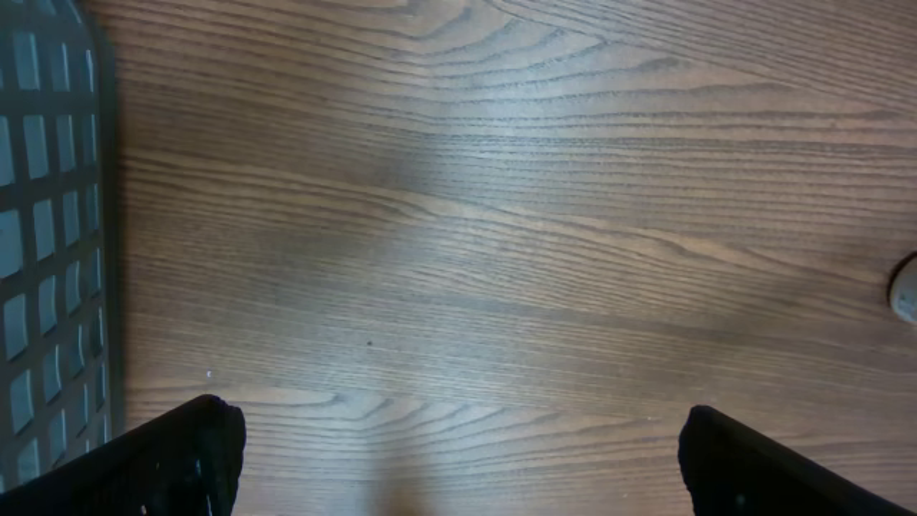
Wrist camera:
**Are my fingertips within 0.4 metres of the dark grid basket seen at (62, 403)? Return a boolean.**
true

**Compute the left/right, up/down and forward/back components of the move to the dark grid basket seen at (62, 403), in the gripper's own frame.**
left 0.202 metres, down 0.097 metres, forward 0.108 metres

